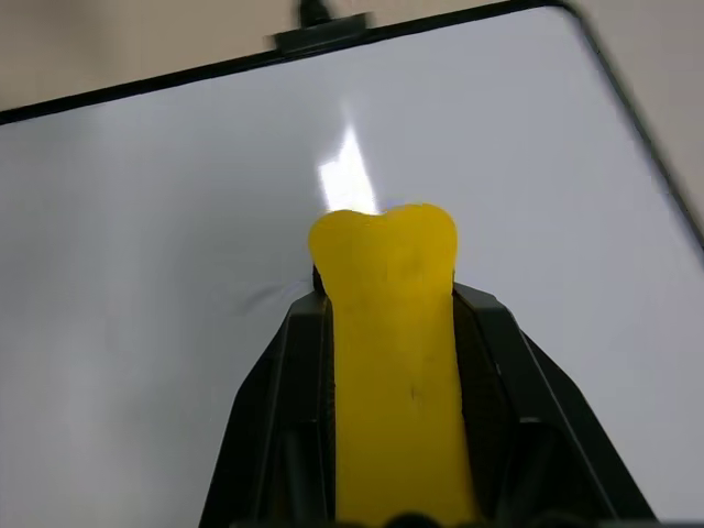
Can you tell how far the spot at pixel <408, 67> is from the camera in centimeters? Just the number.
13.3
depth from camera for the yellow eraser seen at <389, 363>
Give it in centimeters. Just the number.
8.3
i need the depth for the stroke seen at <266, 296>
Give it in centimeters. Just the number.
11.3
Determine whether the spot at pixel <438, 286> is positioned farther from the camera than the spot at pixel <584, 425>.
Yep
Judge whether the spot at pixel <504, 421> lies more than 12 centimeters away from the camera.
Nope
What's the camera depth reading for the spot at pixel <419, 363> in centimeters? Just the number.
8.3
